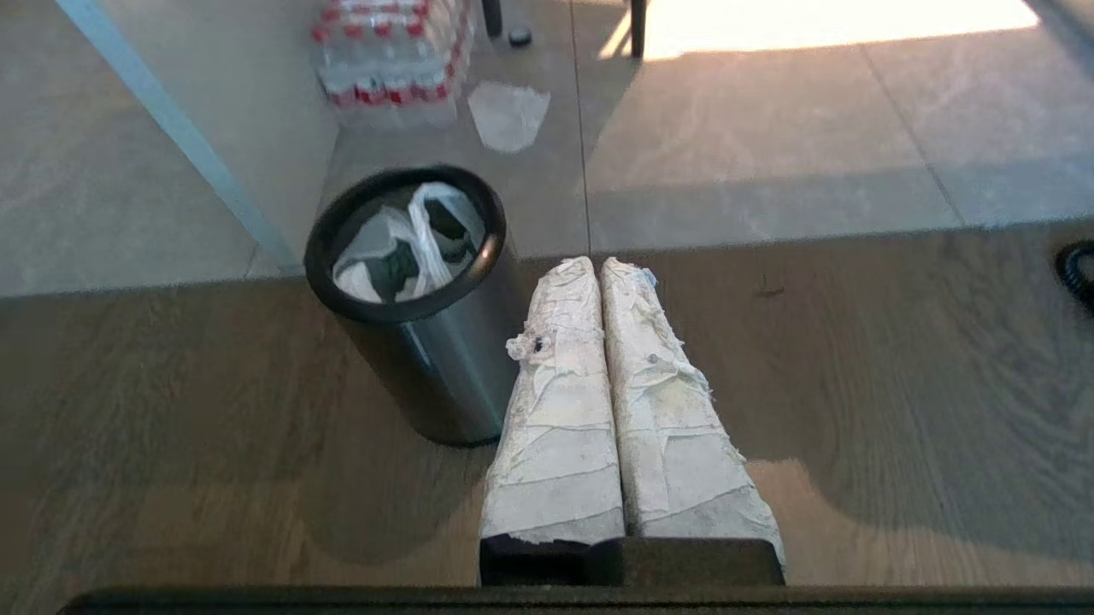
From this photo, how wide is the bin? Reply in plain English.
The real-world width of the bin is close to 18.1cm.
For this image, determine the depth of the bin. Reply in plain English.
The depth of the bin is 54.2cm.
